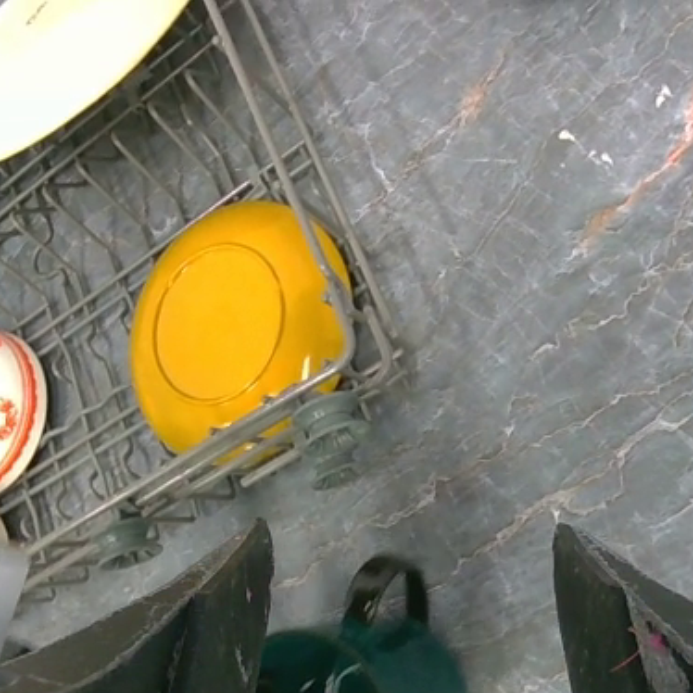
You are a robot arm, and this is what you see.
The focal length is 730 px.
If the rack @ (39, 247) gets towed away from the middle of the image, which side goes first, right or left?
left
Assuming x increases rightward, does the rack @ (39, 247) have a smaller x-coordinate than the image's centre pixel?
yes
